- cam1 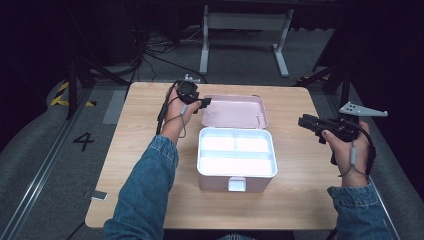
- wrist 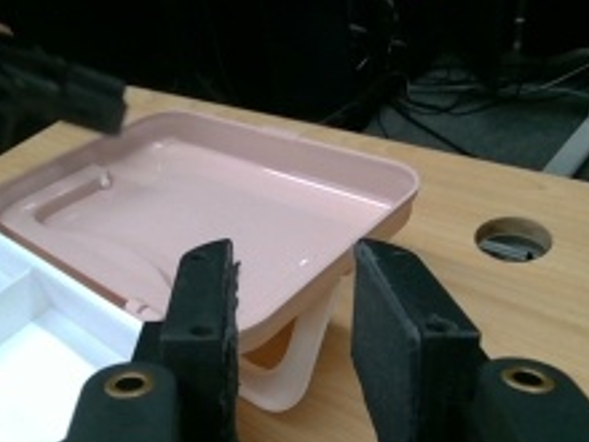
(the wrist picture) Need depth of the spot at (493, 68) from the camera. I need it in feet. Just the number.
5.8
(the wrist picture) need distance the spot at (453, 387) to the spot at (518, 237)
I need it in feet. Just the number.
1.2
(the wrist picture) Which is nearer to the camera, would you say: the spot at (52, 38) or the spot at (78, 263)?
spot at (78, 263)
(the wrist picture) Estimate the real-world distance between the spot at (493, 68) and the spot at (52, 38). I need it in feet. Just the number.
4.0
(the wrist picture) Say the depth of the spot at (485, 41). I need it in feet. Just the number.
5.9
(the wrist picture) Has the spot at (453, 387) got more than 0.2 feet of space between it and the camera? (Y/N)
Y
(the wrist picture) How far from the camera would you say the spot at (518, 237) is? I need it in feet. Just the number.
1.4
